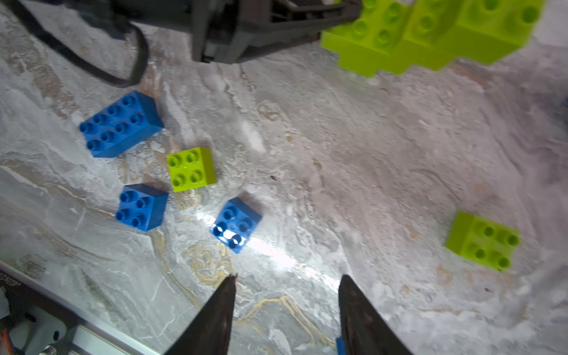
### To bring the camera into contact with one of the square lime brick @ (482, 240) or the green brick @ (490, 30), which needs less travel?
the green brick

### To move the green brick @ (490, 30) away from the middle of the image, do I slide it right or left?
right

